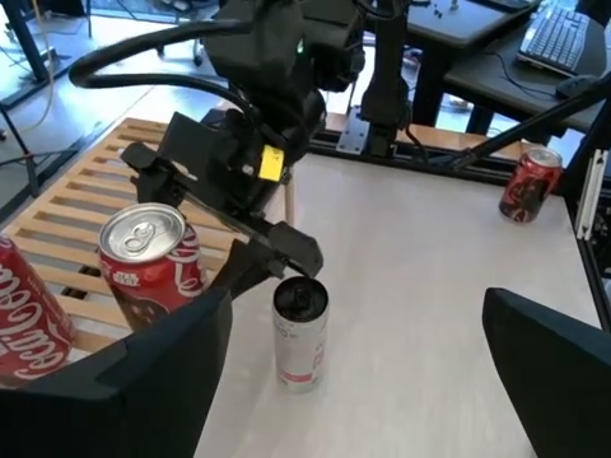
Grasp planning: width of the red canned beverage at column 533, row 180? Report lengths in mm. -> Best guess: 64 mm.
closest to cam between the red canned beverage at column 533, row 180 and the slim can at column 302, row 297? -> The nearer one is the slim can.
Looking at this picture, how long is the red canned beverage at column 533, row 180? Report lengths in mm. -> close to 125 mm
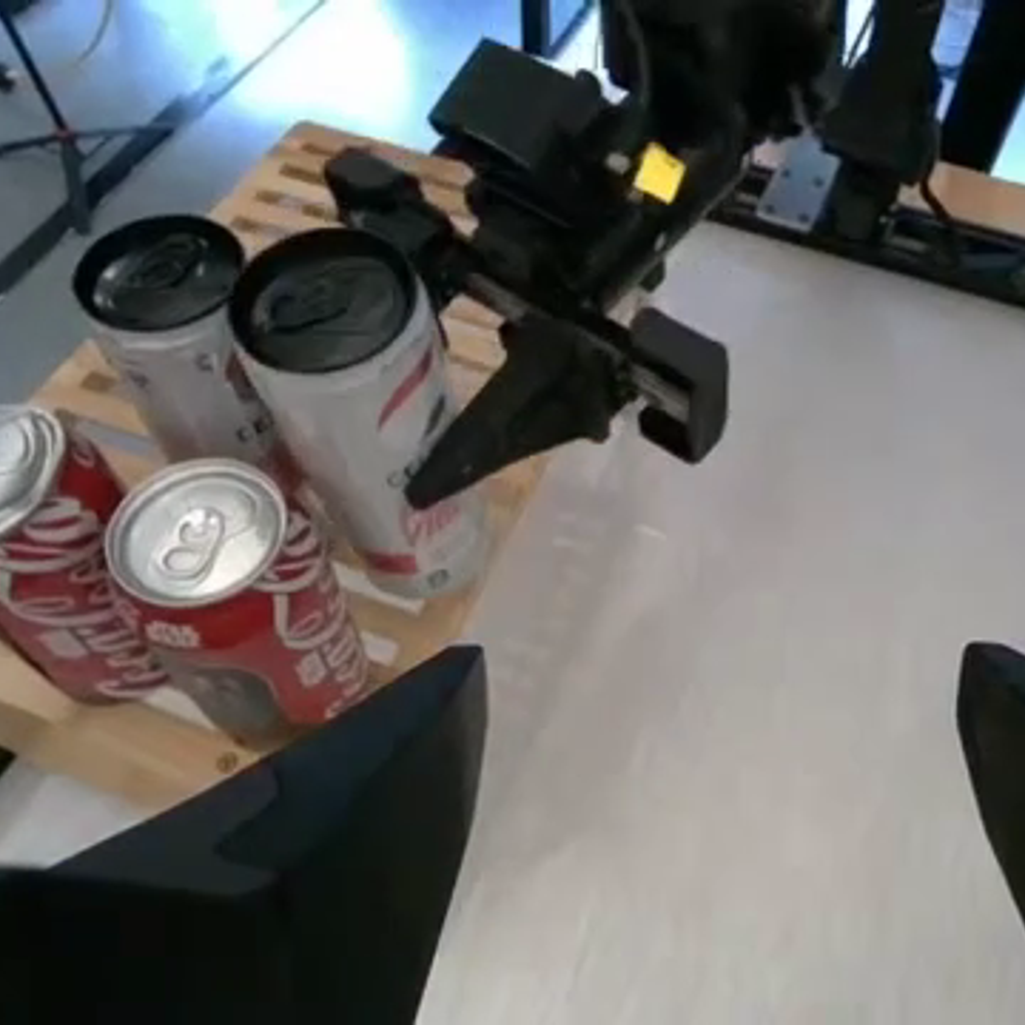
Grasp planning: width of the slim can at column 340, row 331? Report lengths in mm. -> Best guess: 60 mm.
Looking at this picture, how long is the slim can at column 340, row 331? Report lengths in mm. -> close to 153 mm
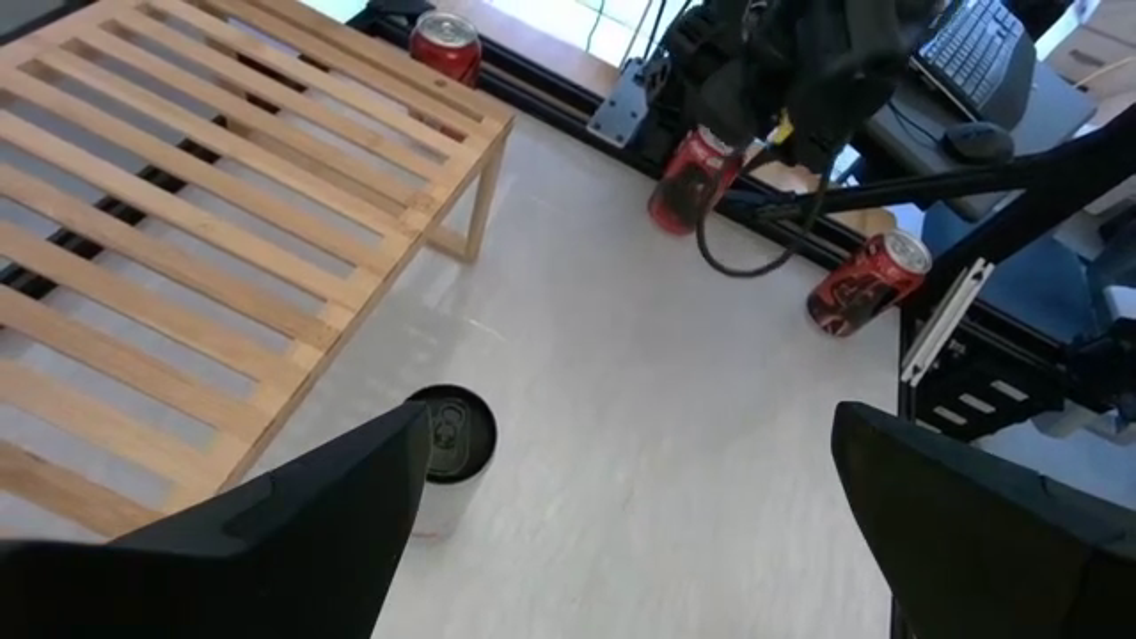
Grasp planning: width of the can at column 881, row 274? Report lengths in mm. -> Best guess: 61 mm.
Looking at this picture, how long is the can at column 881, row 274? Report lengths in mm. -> close to 127 mm
